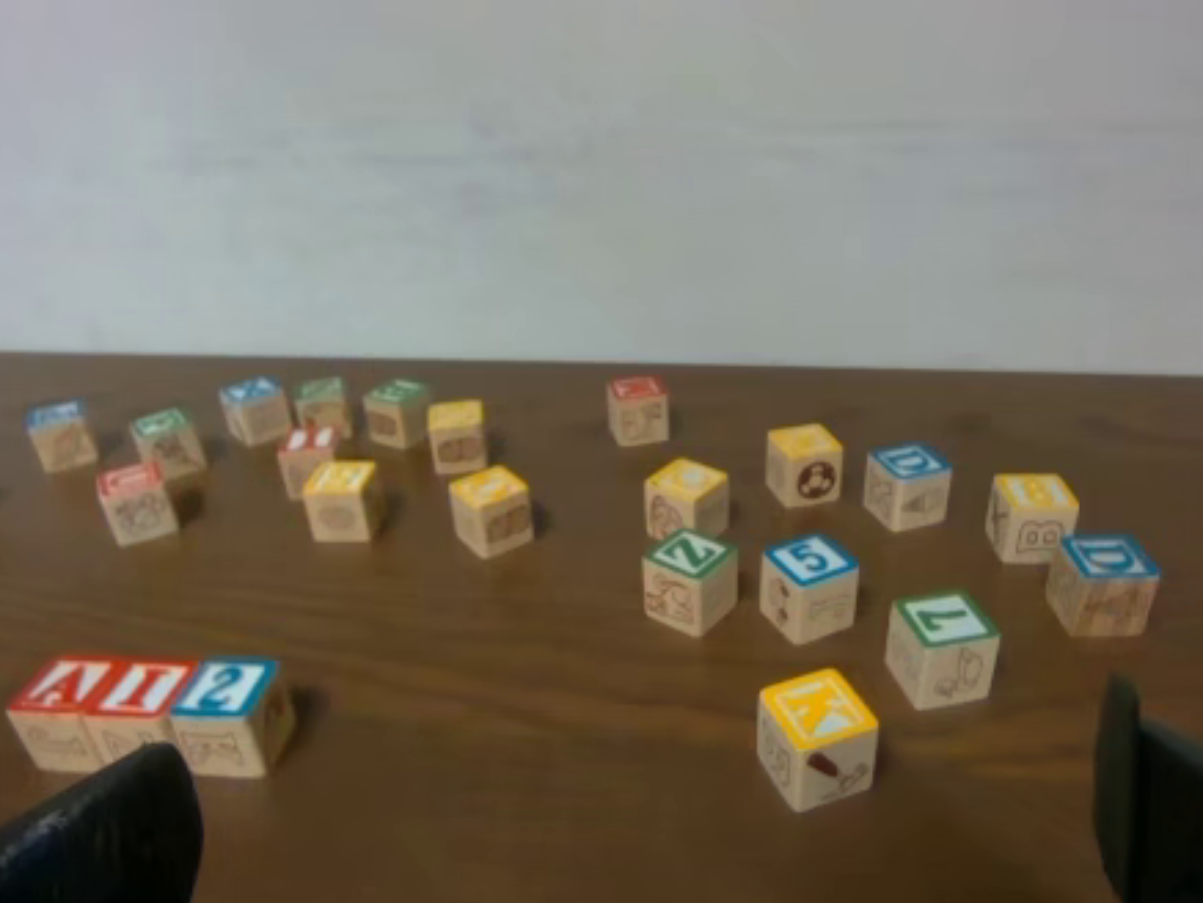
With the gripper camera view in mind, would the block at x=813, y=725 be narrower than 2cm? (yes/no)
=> no
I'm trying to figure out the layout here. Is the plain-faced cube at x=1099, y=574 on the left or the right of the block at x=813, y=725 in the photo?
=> right
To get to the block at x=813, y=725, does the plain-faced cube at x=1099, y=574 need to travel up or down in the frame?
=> down
